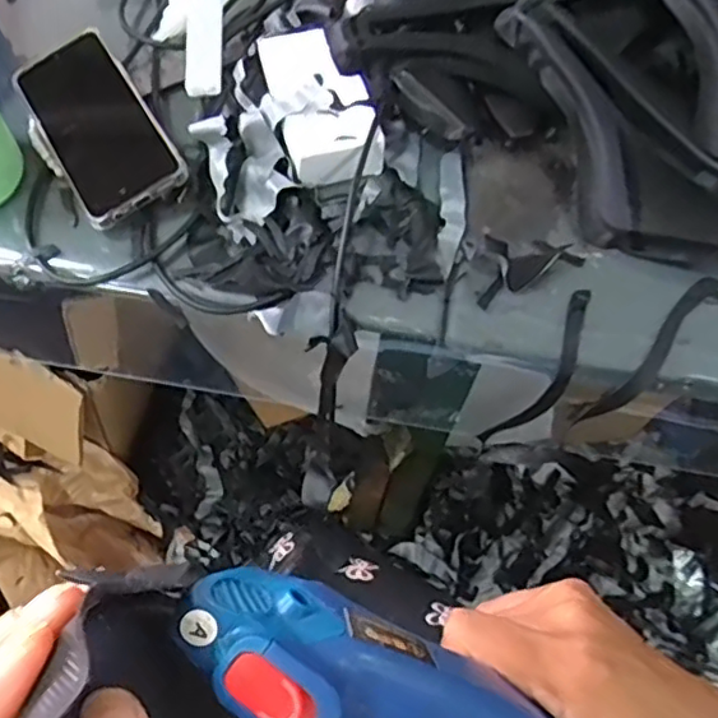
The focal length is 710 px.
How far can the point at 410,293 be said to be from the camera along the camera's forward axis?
497 millimetres

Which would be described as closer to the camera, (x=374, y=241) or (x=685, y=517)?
(x=374, y=241)

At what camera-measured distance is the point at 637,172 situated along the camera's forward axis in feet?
1.770

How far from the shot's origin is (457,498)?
1.080 meters

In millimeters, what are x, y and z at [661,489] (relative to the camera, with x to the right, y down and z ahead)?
(477, 210, 1170)

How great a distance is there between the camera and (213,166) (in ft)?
1.711

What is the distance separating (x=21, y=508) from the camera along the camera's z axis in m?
0.865

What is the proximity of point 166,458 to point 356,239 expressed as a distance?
25.55 inches

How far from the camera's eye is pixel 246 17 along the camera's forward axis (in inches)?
23.69

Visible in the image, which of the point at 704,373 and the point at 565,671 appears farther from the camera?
the point at 704,373

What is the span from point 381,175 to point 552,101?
0.136 metres

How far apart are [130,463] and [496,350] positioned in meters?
0.720

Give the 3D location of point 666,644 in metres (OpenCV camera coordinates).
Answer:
(0.444, 0.417, 1.048)

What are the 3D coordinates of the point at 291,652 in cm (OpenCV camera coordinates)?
(-1.7, 7.5, 17.5)

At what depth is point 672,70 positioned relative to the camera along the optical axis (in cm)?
56.9

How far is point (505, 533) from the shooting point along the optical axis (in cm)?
108.6

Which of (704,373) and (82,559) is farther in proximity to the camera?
(82,559)

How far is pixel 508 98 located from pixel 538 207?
0.089 metres

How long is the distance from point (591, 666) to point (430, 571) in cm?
84.1

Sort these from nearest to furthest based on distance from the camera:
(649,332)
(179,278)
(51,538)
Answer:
1. (179,278)
2. (649,332)
3. (51,538)

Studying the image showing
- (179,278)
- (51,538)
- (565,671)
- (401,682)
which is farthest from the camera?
(51,538)

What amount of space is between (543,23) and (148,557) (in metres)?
0.880

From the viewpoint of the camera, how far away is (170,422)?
1046 mm
